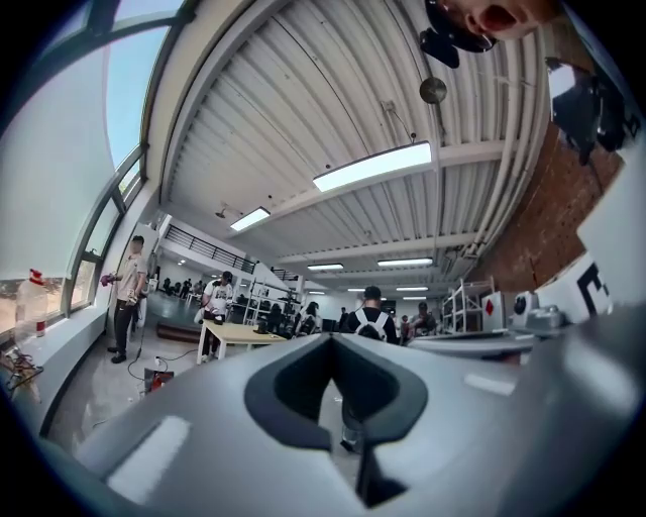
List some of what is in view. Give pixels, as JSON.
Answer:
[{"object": "vacuum cleaner", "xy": [156, 380]}]

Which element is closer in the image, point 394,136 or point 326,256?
point 394,136

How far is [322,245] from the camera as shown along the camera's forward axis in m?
3.718

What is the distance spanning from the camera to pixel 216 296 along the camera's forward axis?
2.079 m

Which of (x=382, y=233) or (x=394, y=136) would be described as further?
(x=382, y=233)

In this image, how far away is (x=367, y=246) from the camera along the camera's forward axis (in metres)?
3.344

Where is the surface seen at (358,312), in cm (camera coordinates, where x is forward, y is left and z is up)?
(133.6, -29.6, -48.9)

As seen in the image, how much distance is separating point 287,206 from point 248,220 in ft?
2.306

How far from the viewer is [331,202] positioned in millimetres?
2246

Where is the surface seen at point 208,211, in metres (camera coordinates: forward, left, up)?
(2.780, 2.582, 1.043)

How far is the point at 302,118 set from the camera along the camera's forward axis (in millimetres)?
1140

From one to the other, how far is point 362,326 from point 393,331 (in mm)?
321

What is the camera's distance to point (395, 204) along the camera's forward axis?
2.077 meters

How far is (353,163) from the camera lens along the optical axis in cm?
123.9

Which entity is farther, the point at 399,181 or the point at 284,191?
the point at 284,191

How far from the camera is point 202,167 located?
1690mm

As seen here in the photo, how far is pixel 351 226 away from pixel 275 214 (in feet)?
4.549

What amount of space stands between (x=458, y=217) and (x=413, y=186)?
44.06 inches
